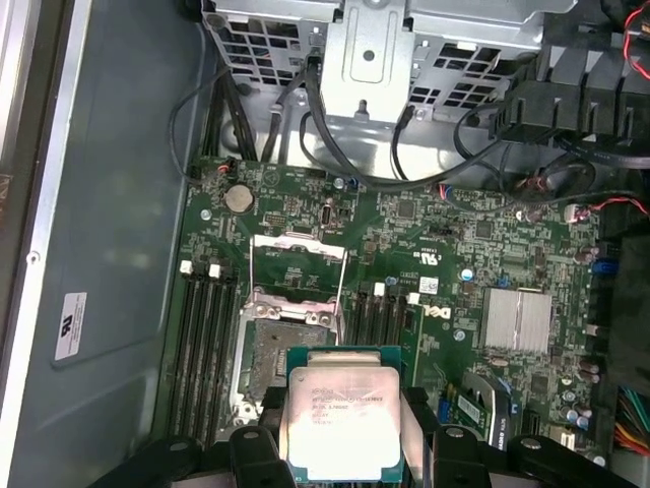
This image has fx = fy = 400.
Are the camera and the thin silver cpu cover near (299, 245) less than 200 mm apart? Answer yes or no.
No.

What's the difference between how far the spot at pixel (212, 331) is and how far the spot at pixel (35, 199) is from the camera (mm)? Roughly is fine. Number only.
142

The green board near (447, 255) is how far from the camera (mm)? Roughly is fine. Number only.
294

